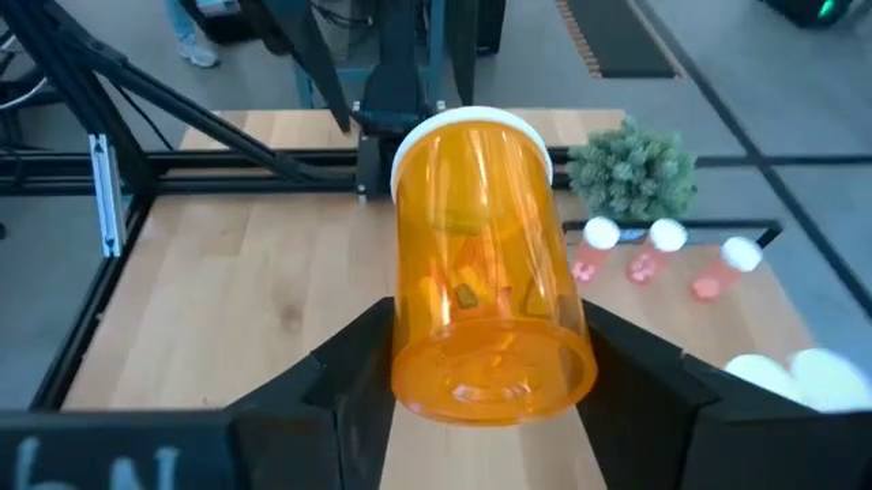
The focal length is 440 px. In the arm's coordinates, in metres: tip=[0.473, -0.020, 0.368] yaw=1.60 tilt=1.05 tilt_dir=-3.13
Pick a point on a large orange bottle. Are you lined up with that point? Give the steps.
Large orange bottle: pixel (485, 278)
Going straight down, the gripper lands at: (478, 316)
Offset right in the image ≈ -0.001 m
Offset up in the image ≈ -0.007 m, after correcting for the viewing angle (in raw pixels, the point is above the landing spot)
Image right, in the arm's axes = (cos(yaw), sin(yaw)) = (cos(1.60), sin(1.60)) = (-0.029, 1.000)
Image up, in the arm's axes = (-sin(yaw), cos(yaw)) = (-1.000, -0.029)
Move = offset right × image right + offset up × image up = -0.001 × (-0.029, 1.000) + (-0.007) × (-1.000, -0.029) = (0.007, -0.001) m
Target = tip + move = (0.473, -0.020) + (0.007, -0.001) = (0.480, -0.021) m
Distance to move = √(0.007² + (-0.001)²) = 0.007 m
Lined up (within 0.02 m)? 0.007 < 0.02, so yes
